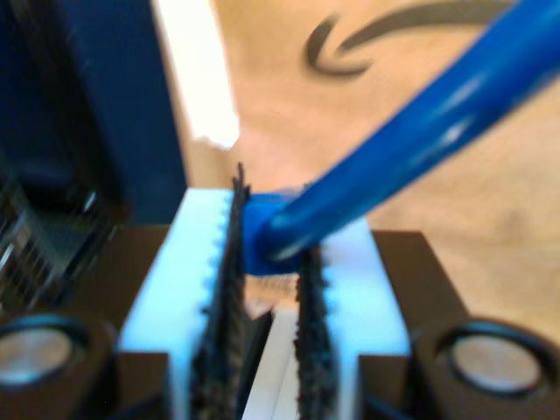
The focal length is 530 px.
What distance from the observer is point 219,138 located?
503 millimetres

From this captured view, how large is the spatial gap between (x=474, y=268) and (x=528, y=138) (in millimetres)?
136

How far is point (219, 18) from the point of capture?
425mm

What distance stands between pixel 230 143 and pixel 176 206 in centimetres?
14.5

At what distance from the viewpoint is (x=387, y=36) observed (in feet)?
1.297

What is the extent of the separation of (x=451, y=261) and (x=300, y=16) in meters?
0.258

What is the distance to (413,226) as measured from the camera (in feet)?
1.595

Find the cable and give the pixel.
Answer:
(411, 141)

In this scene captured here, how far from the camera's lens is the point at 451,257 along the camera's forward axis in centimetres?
49.5

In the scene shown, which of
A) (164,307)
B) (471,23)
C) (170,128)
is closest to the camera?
(164,307)

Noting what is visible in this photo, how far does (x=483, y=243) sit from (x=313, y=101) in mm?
198

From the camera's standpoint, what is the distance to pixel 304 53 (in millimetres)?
423

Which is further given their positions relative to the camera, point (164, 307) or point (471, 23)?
point (471, 23)

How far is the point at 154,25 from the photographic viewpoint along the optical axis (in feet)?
1.529

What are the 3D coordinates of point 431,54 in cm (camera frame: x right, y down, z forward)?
(10.7, -11.3, 39.4)

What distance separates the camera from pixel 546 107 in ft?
1.301

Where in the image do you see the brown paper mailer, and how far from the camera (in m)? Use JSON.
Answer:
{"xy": [289, 131], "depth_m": 0.475}

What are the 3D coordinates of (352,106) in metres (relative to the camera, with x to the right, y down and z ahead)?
(0.054, -0.084, 0.440)

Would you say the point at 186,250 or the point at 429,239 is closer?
the point at 186,250
